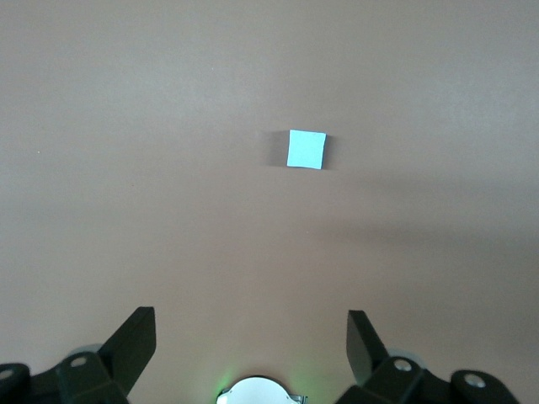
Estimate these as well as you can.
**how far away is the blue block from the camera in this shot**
53.8 centimeters

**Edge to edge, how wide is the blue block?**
5.5 centimeters

